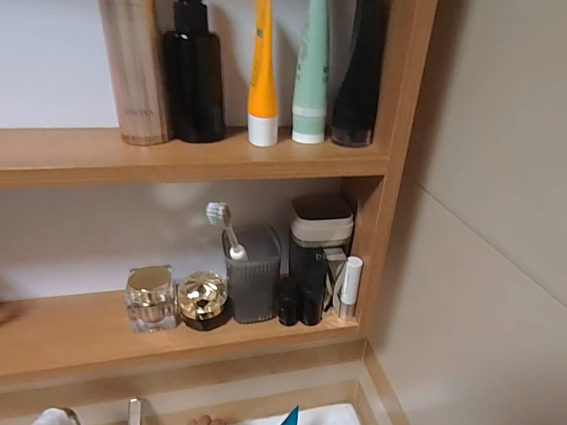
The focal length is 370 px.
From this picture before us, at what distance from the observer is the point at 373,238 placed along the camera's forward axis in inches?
14.31

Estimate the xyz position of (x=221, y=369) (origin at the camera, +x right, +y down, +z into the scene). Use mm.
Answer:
(-94, 241, 572)

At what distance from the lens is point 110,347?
38.6cm

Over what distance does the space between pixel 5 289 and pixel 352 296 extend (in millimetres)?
383

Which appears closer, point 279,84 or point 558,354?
point 558,354

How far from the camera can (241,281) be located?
37.6 cm

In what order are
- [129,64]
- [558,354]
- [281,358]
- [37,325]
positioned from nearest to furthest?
[558,354] → [129,64] → [37,325] → [281,358]

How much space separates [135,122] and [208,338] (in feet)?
0.763

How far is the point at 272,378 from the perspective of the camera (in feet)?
2.228

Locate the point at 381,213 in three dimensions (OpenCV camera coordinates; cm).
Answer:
(9.3, 0.1, 34.7)

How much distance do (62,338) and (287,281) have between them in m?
0.240

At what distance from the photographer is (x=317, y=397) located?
2.230 ft

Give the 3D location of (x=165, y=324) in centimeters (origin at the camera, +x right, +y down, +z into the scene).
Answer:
(-12.8, 12.3, 41.2)

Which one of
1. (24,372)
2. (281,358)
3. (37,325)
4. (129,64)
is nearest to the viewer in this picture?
(129,64)

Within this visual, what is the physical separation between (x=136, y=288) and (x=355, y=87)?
0.944ft

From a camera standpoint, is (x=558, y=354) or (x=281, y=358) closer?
(x=558, y=354)

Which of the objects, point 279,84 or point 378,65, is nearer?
point 378,65

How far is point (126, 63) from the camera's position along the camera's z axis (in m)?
0.291

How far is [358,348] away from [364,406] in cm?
10.6

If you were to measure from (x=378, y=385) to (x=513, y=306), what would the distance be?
34.2cm

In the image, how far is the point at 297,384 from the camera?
0.684 meters

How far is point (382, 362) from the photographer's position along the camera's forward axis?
555mm

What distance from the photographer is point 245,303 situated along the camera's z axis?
0.393m
